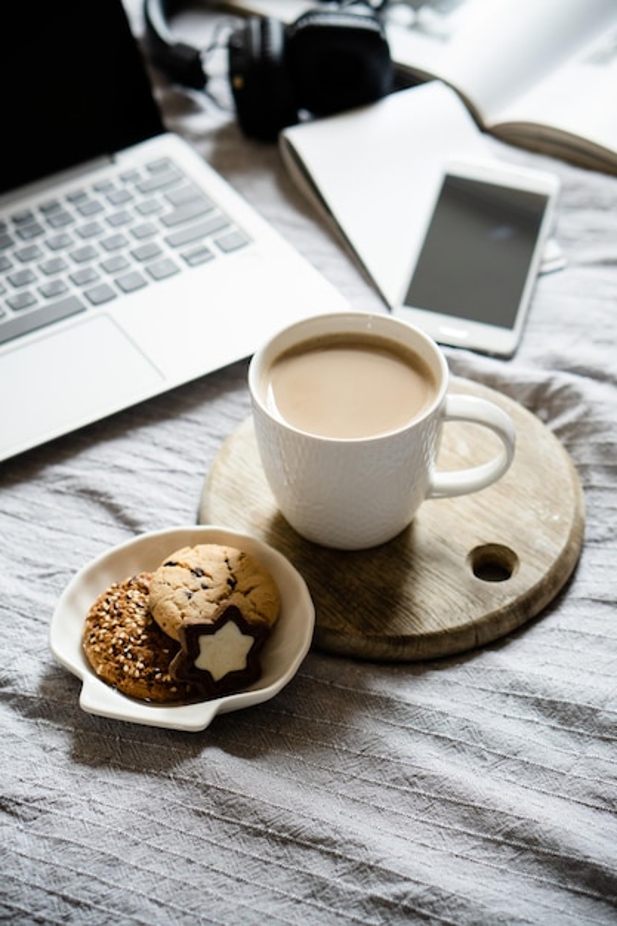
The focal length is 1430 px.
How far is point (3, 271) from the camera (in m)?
0.84
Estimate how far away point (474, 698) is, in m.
0.67
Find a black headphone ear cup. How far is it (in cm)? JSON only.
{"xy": [261, 79], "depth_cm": 94.0}
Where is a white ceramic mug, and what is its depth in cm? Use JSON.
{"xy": [370, 463], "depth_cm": 65.1}
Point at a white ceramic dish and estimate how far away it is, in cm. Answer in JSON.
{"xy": [150, 559], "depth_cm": 70.0}
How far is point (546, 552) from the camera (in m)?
0.70
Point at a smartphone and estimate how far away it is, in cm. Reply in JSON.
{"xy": [481, 256], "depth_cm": 84.5}
